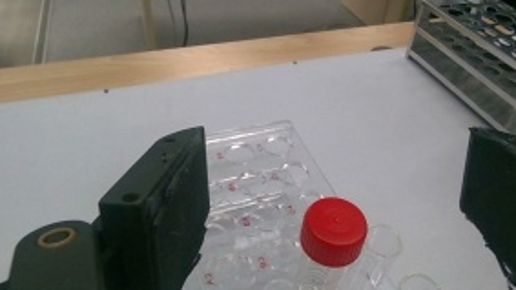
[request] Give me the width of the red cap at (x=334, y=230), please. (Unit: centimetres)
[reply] 2.0
